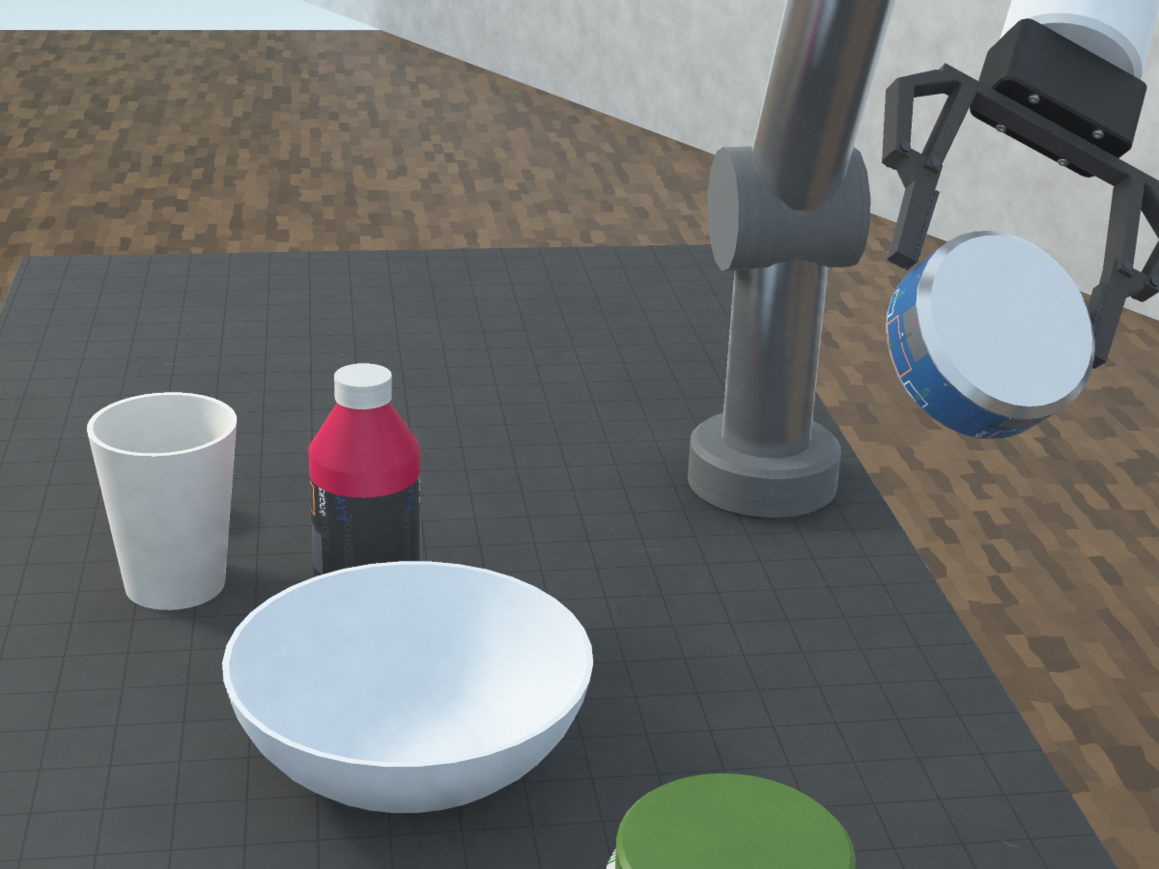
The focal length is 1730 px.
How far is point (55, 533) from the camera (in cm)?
103.8
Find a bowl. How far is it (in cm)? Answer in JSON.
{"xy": [408, 683], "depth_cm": 89.5}
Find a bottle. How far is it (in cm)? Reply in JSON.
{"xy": [364, 477], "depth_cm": 90.9}
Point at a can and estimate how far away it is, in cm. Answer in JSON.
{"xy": [990, 335], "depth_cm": 71.7}
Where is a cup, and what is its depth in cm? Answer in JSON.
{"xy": [167, 493], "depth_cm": 92.5}
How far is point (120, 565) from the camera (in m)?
0.968
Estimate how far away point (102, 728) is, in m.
0.865
